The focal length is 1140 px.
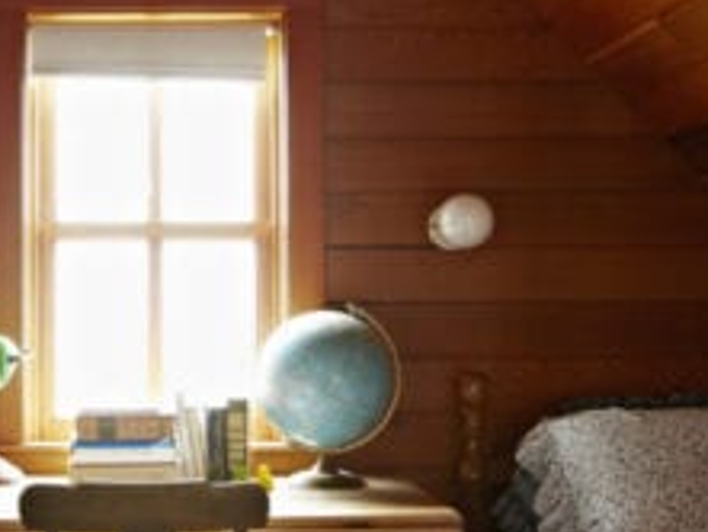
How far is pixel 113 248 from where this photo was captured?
9.20 feet

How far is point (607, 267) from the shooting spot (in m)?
2.84

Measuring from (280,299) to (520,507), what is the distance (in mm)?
743

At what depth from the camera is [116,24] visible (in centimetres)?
271

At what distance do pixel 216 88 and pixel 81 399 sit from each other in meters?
0.84

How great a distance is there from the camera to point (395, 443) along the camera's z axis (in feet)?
9.00

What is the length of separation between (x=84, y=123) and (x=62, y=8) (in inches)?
11.6

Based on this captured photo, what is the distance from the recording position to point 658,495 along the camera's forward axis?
2.38 m

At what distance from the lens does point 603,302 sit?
284cm

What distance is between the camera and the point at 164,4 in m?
2.69

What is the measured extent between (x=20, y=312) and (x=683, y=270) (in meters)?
1.56

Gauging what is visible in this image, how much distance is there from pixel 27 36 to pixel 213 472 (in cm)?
113

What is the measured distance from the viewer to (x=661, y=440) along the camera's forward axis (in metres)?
2.48

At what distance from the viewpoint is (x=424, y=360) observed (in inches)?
109

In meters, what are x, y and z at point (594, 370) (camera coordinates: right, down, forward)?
(0.55, 0.25, 2.82)

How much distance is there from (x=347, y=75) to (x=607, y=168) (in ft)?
2.12

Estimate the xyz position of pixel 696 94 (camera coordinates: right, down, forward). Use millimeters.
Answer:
(706, -358, 2607)

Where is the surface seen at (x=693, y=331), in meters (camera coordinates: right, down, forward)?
(0.78, 0.16, 2.87)
